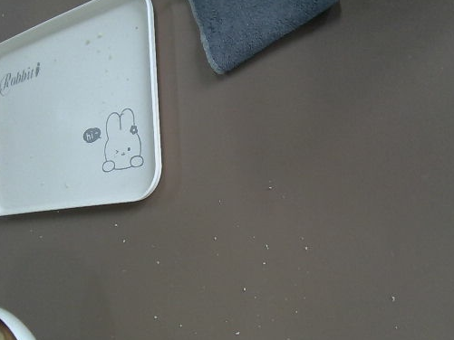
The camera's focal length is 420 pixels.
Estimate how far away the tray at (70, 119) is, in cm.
49.2
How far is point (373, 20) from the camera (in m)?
0.317
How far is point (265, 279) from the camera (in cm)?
36.0
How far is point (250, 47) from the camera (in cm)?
35.9
